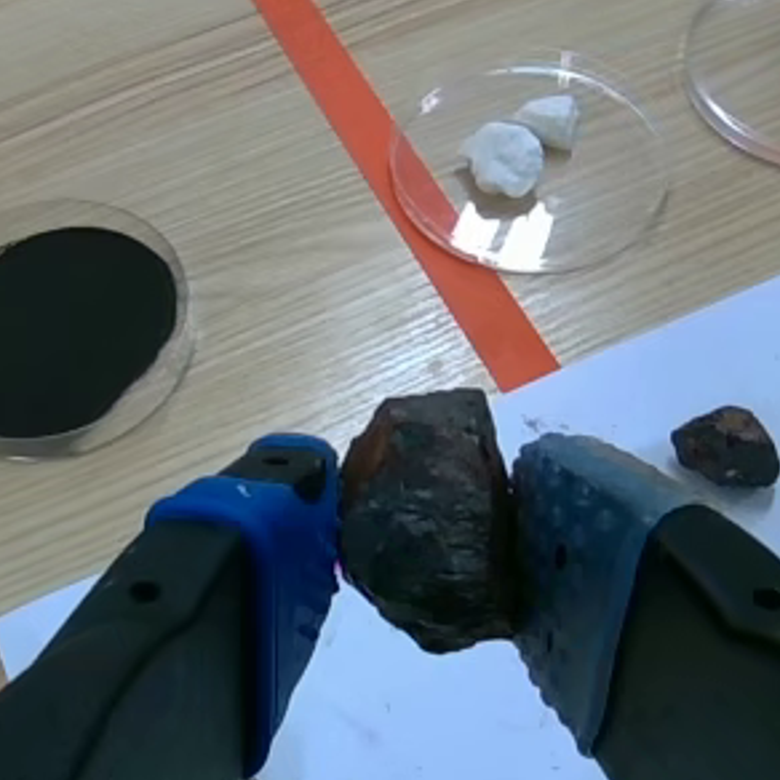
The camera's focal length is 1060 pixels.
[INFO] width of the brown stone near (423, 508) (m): 0.023
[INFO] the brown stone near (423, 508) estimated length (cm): 3.4
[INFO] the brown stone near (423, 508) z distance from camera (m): 0.133
